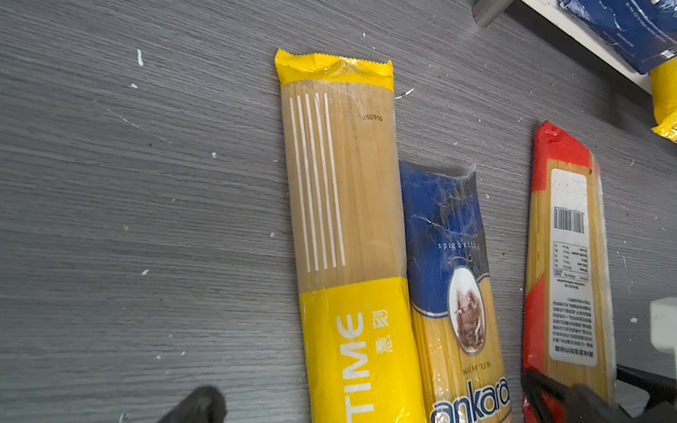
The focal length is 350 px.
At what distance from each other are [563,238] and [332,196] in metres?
0.22

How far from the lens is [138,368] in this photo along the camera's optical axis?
0.20 metres

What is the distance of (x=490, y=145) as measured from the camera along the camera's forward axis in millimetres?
322

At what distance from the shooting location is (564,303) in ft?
0.91

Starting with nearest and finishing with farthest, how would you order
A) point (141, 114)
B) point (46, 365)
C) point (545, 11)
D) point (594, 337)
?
point (46, 365), point (141, 114), point (594, 337), point (545, 11)

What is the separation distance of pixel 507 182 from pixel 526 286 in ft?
0.30

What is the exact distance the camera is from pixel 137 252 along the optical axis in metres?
0.21

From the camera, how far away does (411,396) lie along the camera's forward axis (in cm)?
19.6

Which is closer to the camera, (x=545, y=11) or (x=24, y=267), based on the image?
(x=24, y=267)

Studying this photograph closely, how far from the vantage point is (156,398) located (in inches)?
7.78

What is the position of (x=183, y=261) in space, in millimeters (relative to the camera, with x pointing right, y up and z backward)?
(-85, -26, -215)

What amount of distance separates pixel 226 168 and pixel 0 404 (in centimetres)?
14.1

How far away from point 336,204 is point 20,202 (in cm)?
15.5

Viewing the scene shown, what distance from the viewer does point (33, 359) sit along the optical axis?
18.7cm

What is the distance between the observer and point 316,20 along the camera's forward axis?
0.923ft

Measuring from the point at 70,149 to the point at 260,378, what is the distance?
0.15 metres

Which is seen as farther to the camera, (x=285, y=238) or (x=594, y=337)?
(x=594, y=337)

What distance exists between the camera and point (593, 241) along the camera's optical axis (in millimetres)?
295

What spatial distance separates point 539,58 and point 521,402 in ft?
1.11

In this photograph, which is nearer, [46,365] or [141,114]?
[46,365]

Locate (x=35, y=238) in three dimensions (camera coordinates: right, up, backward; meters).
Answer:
(-0.145, -0.012, -0.196)

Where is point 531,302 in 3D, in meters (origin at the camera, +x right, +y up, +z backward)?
(0.171, -0.075, -0.290)

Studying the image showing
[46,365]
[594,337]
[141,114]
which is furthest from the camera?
[594,337]
